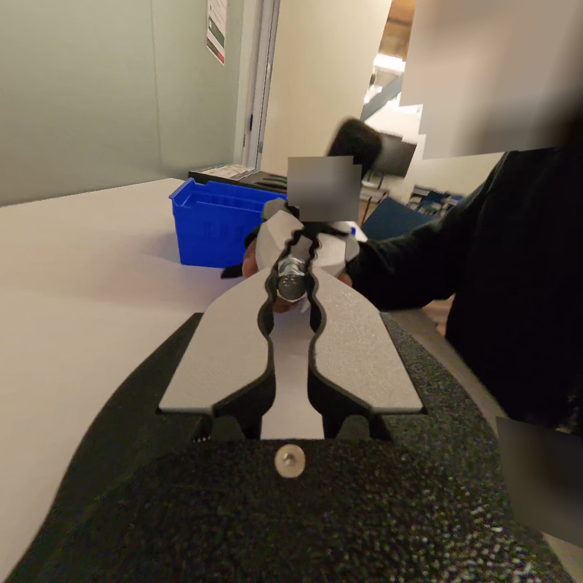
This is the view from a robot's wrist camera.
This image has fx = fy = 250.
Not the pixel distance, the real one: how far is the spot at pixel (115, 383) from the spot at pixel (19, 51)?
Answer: 64.4 centimeters
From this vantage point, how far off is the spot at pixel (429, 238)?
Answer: 39.3 centimeters
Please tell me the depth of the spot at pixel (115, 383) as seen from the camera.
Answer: 19.3 centimeters
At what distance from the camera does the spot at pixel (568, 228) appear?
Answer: 21.6 centimeters
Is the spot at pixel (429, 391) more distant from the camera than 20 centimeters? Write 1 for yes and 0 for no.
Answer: 0
